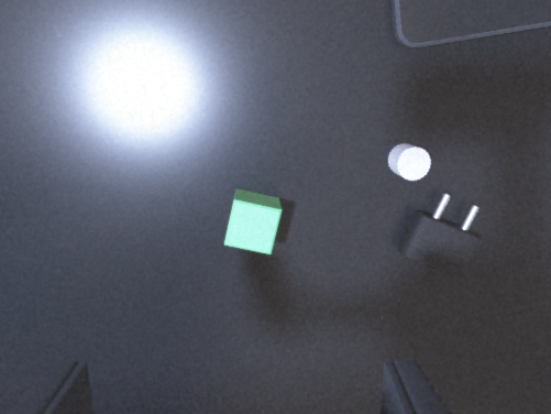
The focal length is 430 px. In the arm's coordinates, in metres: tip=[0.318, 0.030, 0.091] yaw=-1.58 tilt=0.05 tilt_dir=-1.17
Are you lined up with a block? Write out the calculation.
Block: pixel (253, 221)
Spot straight below the gripper: (245, 242)
Offset right in the picture ≈ 0.004 m
Offset up in the picture ≈ 0.011 m
Picture right, in the arm's axes = (cos(yaw), sin(yaw)) = (cos(-1.58), sin(-1.58)) = (-0.009, -1.000)
Picture up, in the arm's axes = (-sin(yaw), cos(yaw)) = (1.000, -0.009)
Move = offset right × picture right + offset up × picture up = 0.004 × (-0.009, -1.000) + 0.011 × (1.000, -0.009) = (0.011, -0.004) m
Goal = tip + move = (0.318, 0.030) + (0.011, -0.004) = (0.329, 0.026) m
Length of the move = √(0.011² + (-0.004)²) = 0.012 m
Lined up (within 0.02 m)? 0.012 < 0.02, so yes
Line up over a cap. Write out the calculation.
Cap: pixel (409, 161)
Spot straight below the gripper: (245, 242)
Offset right in the picture ≈ 0.089 m
Offset up in the picture ≈ 0.039 m
Picture right, in the arm's axes = (cos(yaw), sin(yaw)) = (cos(-1.58), sin(-1.58)) = (-0.009, -1.000)
Picture up, in the arm's axes = (-sin(yaw), cos(yaw)) = (1.000, -0.009)
Move = offset right × picture right + offset up × picture up = 0.089 × (-0.009, -1.000) + 0.039 × (1.000, -0.009) = (0.038, -0.089) m
Goal = tip + move = (0.318, 0.030) + (0.038, -0.089) = (0.356, -0.059) m
Length of the move = √(0.038² + (-0.089)²) = 0.097 m
Already lined up (within 0.02 m)? 0.097 ≥ 0.02, so no
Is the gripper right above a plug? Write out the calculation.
Plug: pixel (440, 240)
Spot straight below the gripper: (245, 242)
Offset right in the picture ≈ 0.111 m
Offset up in the picture ≈ -0.007 m
Picture right, in the arm's axes = (cos(yaw), sin(yaw)) = (cos(-1.58), sin(-1.58)) = (-0.009, -1.000)
Picture up, in the arm's axes = (-sin(yaw), cos(yaw)) = (1.000, -0.009)
Move = offset right × picture right + offset up × picture up = 0.111 × (-0.009, -1.000) + (-0.007) × (1.000, -0.009) = (-0.008, -0.111) m
Goal = tip + move = (0.318, 0.030) + (-0.008, -0.111) = (0.310, -0.081) m
Length of the move = √((-0.008)² + (-0.111)²) = 0.111 m
Lined up (within 0.02 m)? 0.111 ≥ 0.02, so no
